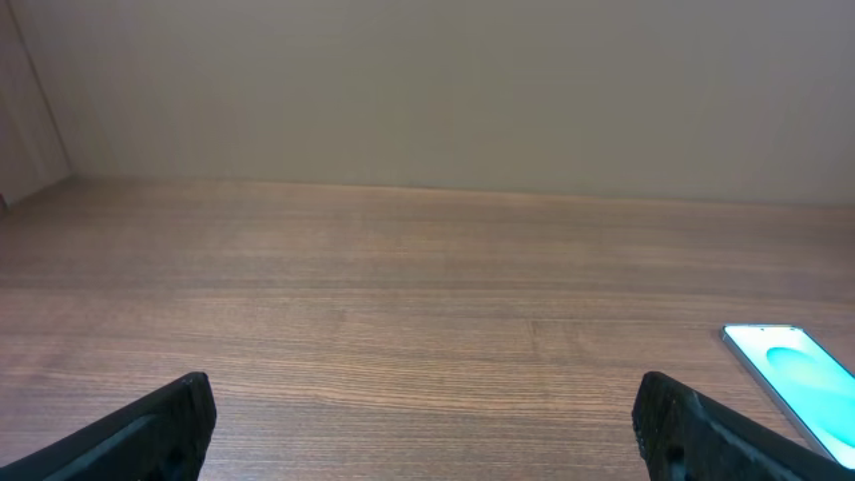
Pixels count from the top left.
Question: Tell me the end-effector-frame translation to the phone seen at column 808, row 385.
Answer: It's 28.6 cm to the right, 16.6 cm down and 17.2 cm forward.

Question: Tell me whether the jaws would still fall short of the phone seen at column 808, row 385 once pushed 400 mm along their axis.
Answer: No

